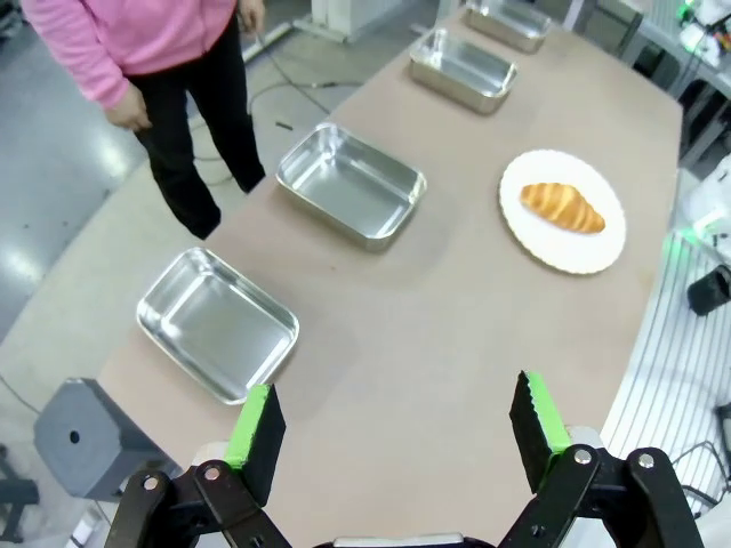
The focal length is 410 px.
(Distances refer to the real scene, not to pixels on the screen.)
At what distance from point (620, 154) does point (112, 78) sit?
1007mm

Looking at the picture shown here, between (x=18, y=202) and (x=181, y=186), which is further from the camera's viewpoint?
(x=18, y=202)

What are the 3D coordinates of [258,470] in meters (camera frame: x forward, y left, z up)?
(0.108, 0.031, -0.055)

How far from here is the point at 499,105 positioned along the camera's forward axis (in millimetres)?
690

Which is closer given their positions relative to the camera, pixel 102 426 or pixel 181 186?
pixel 102 426

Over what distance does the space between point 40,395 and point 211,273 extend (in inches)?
56.98

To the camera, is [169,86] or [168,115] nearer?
[169,86]

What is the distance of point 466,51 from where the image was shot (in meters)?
0.70

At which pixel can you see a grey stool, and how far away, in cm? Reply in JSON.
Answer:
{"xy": [80, 438], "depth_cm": 83.1}

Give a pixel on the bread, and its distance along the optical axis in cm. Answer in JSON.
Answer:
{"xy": [562, 206], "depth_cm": 56.2}

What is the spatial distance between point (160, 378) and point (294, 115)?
1.62 metres

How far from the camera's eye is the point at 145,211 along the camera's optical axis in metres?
1.61

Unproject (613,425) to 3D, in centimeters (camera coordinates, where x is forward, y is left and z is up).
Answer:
(61.1, -44.0, -25.7)

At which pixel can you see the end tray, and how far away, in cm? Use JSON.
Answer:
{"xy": [218, 323], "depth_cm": 50.7}

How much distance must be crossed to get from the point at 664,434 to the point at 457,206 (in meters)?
0.59

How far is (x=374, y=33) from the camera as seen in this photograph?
6.892 feet

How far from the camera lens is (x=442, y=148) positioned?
25.11 inches

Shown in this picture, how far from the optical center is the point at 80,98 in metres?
1.88

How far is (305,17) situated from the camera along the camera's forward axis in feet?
6.86

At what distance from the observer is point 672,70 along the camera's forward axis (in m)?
1.67
